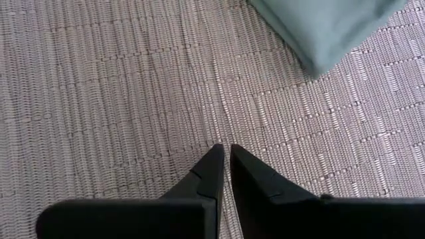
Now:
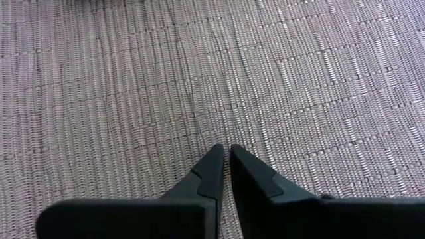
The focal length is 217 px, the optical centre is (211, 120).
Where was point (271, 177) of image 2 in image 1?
on the gripper
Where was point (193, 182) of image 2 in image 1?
on the gripper
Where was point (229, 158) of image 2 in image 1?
on the gripper
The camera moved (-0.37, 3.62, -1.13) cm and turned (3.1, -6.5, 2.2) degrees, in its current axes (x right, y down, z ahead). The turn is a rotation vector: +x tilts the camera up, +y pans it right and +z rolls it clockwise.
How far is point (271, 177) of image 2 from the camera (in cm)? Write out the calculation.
In image 1: it moves with the camera, so can't triangulate
Depth ~ 7.1 cm
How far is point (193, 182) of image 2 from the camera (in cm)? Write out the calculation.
In image 1: it moves with the camera, so can't triangulate
Depth ~ 6.7 cm
